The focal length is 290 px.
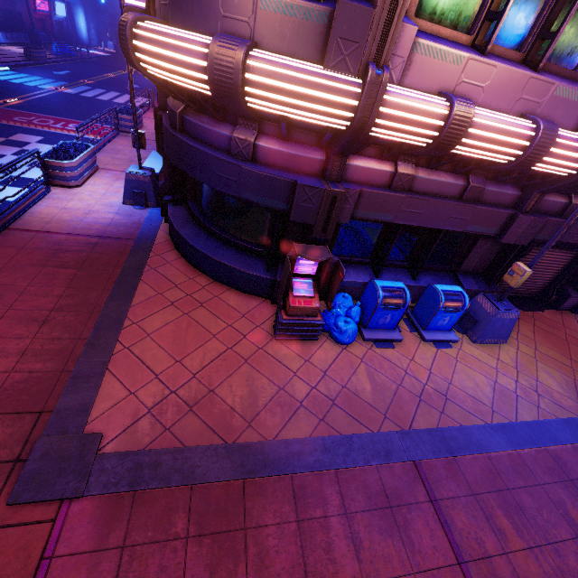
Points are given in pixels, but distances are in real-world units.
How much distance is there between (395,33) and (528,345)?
8.19 metres

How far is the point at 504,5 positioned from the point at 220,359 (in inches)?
296

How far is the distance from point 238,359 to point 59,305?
3771 millimetres

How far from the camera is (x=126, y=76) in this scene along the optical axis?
31.2 meters

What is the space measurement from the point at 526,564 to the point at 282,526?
3.45m

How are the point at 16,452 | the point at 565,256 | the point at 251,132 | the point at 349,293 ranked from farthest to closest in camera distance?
the point at 565,256, the point at 349,293, the point at 251,132, the point at 16,452

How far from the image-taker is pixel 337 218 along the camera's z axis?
5.76 metres

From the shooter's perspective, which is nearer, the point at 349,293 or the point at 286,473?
the point at 286,473

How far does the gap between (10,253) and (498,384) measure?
11556mm

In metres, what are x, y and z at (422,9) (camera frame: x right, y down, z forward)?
(2.20, -4.62, 4.77)

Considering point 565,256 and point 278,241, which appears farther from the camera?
point 565,256

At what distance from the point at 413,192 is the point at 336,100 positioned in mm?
2929

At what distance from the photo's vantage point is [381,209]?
20.5 ft

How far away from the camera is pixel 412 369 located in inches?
250

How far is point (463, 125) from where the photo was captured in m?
4.74

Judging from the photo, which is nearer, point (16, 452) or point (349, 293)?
point (16, 452)

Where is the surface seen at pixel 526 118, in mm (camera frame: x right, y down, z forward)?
(4361, -3132, 5316)

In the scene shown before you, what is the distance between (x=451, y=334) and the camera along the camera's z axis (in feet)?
24.2

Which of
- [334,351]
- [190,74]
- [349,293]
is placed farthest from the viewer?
[349,293]

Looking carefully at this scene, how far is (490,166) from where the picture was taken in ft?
19.6

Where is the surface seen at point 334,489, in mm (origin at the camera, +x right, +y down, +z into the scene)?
(668, 2941, 4230)

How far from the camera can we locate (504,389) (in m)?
6.45

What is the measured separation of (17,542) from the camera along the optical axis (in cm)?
320
